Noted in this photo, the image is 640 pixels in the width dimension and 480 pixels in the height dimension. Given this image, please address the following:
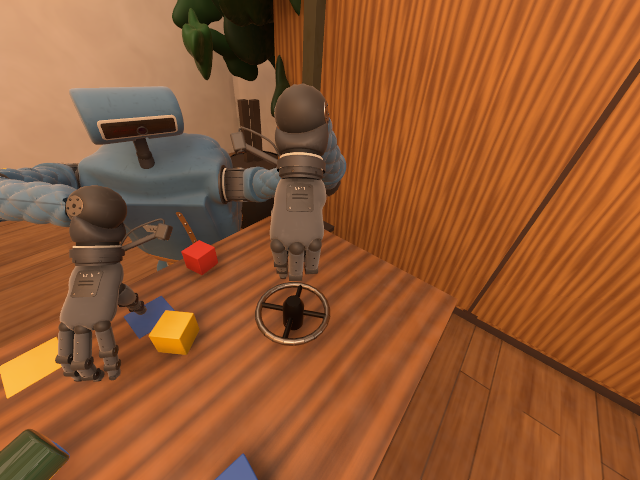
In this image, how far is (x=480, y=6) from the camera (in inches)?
36.43

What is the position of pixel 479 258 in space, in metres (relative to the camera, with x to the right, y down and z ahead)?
(0.838, 0.097, 1.324)

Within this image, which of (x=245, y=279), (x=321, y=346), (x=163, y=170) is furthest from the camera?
(x=163, y=170)

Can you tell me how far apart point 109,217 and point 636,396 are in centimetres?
206.0

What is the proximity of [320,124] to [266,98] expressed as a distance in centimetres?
305.7

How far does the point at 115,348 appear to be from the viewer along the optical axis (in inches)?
15.03

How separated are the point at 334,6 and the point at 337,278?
1.382 m

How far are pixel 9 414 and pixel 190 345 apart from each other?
24.6cm

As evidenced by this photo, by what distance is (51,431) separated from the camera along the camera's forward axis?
0.360m

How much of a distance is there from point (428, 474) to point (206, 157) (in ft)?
4.564

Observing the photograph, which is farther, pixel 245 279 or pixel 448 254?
pixel 448 254

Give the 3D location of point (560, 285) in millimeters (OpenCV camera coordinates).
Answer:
(1095, 207, 1147)

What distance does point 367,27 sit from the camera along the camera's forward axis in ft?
3.895

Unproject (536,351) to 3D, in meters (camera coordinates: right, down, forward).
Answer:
(1.164, 0.600, 1.355)

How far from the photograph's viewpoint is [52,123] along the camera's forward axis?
212.8cm

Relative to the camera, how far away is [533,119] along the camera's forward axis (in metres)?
0.966

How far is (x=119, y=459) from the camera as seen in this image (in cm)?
34.2

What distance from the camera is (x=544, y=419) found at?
114.1 cm

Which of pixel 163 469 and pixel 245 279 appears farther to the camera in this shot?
pixel 245 279

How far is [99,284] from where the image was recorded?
0.375 metres

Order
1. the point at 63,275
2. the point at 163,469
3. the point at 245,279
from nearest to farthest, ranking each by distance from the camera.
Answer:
the point at 163,469
the point at 245,279
the point at 63,275

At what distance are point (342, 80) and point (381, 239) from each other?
0.962 meters

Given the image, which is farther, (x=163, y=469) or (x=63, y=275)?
(x=63, y=275)
